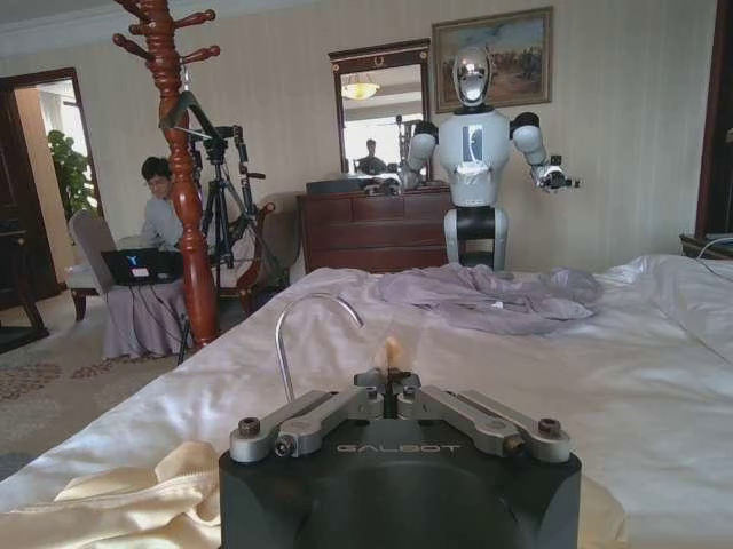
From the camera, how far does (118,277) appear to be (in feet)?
8.909

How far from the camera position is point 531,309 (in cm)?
101.9

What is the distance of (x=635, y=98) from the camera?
9.837 ft

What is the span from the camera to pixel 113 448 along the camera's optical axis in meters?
0.636

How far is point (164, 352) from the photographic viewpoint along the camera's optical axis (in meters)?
2.713

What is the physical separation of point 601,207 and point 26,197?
5.057m

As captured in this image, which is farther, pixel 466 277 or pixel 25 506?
pixel 466 277

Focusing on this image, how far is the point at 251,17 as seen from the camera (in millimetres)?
3450

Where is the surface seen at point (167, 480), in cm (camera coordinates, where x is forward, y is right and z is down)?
(49.3, -21.5, 22.6)

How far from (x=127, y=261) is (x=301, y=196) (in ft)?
3.931

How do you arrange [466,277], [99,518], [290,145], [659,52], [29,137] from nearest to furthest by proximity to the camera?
[99,518]
[466,277]
[659,52]
[290,145]
[29,137]

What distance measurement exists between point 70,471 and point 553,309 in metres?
0.930

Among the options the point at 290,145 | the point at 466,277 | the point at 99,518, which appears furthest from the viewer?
the point at 290,145

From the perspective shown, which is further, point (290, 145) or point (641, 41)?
point (290, 145)

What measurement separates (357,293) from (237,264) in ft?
6.298

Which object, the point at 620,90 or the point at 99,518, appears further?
the point at 620,90

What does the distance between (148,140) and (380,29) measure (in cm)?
218.0

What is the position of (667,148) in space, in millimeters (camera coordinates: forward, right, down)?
(3017, 2071, -879)

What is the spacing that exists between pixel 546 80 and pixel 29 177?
15.240 ft

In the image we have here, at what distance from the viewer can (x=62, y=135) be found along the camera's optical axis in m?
4.319

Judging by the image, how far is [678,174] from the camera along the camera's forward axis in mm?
3035

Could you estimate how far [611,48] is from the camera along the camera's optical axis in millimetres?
2965

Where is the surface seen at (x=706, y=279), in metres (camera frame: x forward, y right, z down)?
(1.091, 0.845, 0.005)
